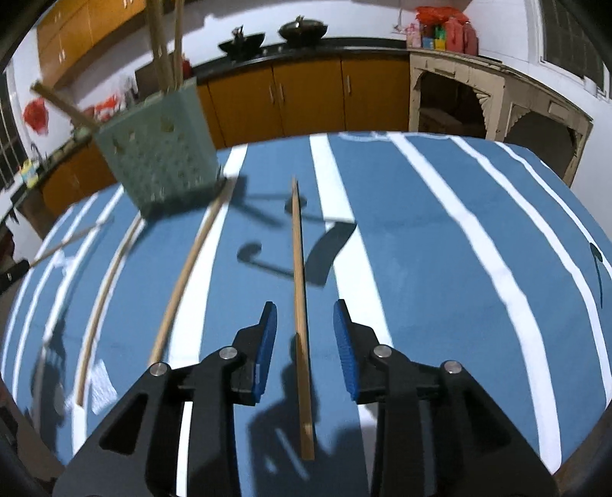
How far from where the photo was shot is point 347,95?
1121 mm

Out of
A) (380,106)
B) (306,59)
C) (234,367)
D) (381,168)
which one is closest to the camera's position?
(234,367)

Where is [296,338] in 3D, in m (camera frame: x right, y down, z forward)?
(-0.006, 0.058, 0.144)

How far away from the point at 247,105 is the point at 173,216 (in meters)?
1.183

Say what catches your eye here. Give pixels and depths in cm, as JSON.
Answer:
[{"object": "carved cream cabinet", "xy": [480, 94], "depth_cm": 50.3}, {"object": "chopstick", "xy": [300, 306], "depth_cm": 15.9}]

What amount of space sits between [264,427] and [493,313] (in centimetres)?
17.7

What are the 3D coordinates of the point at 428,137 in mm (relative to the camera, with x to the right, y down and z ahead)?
(213, -193, 337)

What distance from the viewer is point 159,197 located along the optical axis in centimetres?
24.7

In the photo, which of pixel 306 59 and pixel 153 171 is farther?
pixel 306 59

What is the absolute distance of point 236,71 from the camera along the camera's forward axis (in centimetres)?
97.6

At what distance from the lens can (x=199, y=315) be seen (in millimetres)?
164

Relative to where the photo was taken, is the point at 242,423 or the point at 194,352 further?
the point at 194,352

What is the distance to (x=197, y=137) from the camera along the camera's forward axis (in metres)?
0.206

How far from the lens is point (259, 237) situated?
0.214 m

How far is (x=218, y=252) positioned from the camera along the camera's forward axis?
20.7 centimetres

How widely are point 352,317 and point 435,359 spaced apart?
0.064 meters

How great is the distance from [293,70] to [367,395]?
1377mm

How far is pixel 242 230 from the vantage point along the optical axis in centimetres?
22.3
